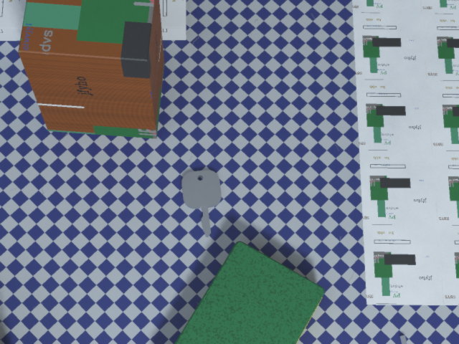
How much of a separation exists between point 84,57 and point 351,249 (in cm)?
23.5

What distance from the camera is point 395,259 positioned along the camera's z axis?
698mm

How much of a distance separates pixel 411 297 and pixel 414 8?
231 mm

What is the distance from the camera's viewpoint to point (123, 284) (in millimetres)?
687

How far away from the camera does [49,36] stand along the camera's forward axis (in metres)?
0.611

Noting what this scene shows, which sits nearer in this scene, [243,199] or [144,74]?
[144,74]

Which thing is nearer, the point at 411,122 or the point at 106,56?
the point at 106,56

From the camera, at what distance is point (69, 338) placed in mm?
673

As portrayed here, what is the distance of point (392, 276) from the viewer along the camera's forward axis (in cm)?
69.4

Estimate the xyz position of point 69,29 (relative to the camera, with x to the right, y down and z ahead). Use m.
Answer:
(-0.100, -0.089, 0.614)

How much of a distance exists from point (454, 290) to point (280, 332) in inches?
5.25

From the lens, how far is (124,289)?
686 millimetres

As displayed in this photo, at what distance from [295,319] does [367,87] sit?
19.7 cm

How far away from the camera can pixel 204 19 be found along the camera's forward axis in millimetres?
763

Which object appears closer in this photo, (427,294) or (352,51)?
(427,294)

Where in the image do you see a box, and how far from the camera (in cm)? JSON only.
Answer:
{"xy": [95, 64], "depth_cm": 61.8}

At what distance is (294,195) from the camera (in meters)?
0.714

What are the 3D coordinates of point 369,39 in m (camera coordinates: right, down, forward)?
(0.109, -0.103, 0.760)
